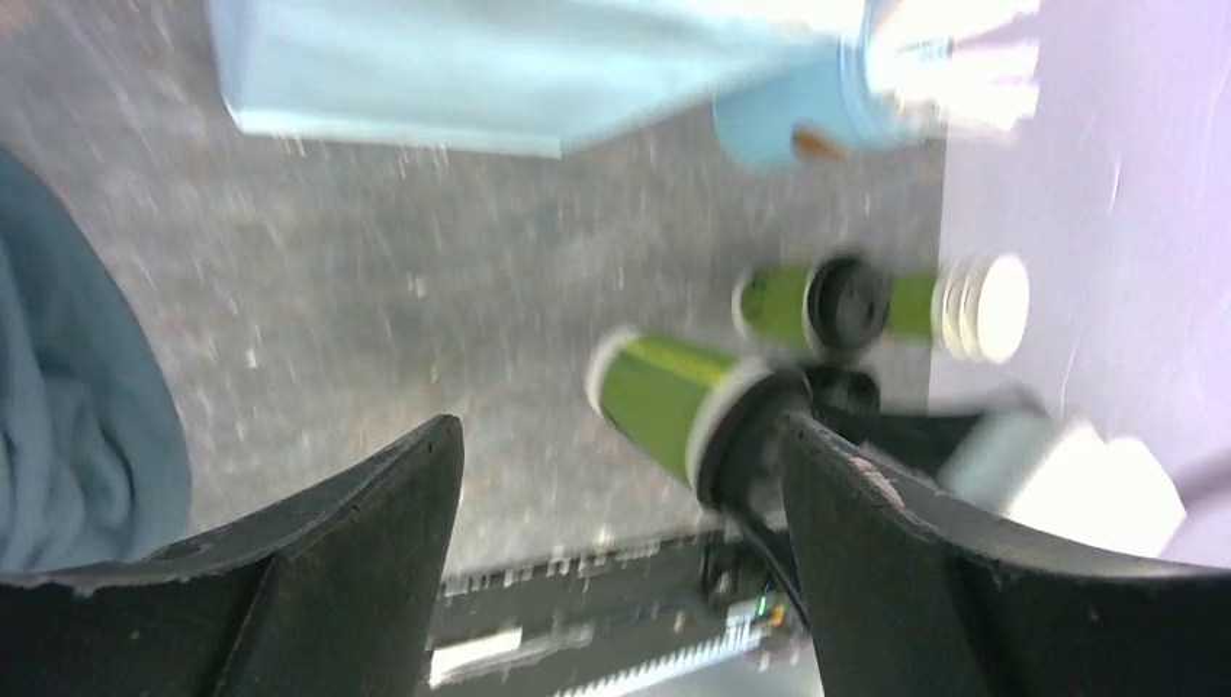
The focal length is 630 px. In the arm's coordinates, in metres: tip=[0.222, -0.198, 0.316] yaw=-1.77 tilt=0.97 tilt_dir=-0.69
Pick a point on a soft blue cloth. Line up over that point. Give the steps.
Soft blue cloth: at (96, 479)
Where the gripper would land: (353, 354)
Offset right in the image ≈ -0.129 m
Offset up in the image ≈ -0.054 m
Image right, in the arm's axes = (cos(yaw), sin(yaw)) = (cos(-1.77), sin(-1.77)) = (-0.198, -0.980)
Image up, in the arm's axes = (-sin(yaw), cos(yaw)) = (0.980, -0.198)
Move = offset right * image right + offset up * image up = -0.129 * (-0.198, -0.980) + (-0.054) * (0.980, -0.198) = (-0.027, 0.137) m
Target = tip + move = (0.222, -0.198) + (-0.027, 0.137) = (0.195, -0.061) m
Distance to move = sqrt((-0.027)^2 + 0.137^2) = 0.140 m
Lined up already (within 0.02 m)? 0.140 >= 0.02, so no
